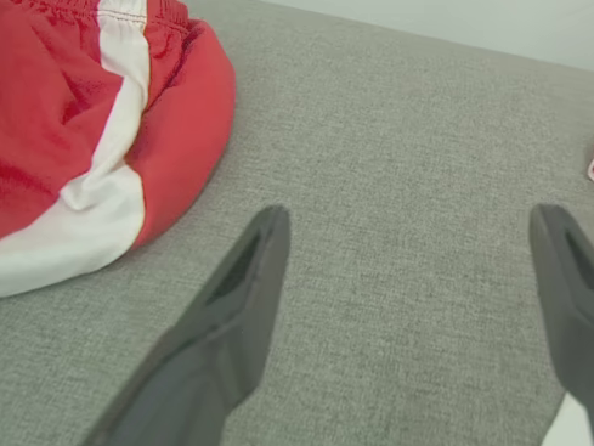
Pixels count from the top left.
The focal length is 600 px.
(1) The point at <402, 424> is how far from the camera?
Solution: 18.1 centimetres
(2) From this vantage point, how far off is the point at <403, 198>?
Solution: 25.5 centimetres
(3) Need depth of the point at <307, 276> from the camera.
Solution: 22.2 centimetres
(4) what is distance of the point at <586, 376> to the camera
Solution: 7.4 centimetres
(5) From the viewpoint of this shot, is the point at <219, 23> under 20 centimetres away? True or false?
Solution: false
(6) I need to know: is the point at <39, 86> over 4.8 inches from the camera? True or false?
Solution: true
